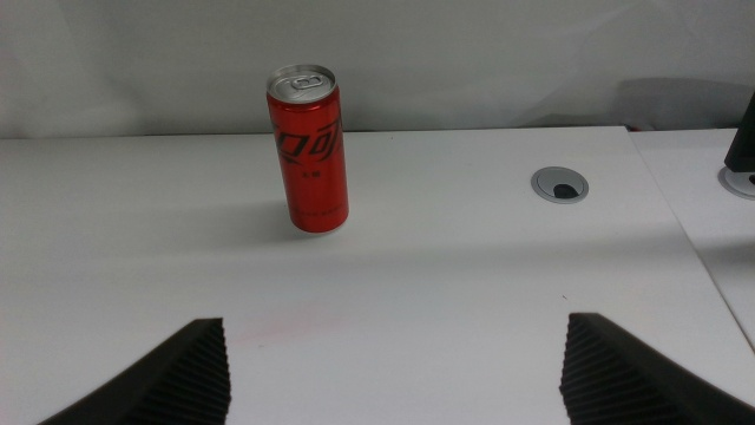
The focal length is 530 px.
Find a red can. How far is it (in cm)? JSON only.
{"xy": [302, 89], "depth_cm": 41.0}
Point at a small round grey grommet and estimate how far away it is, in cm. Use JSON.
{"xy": [559, 183], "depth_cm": 55.0}
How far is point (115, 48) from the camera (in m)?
0.560
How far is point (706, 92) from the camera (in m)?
0.661
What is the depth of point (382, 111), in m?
0.635
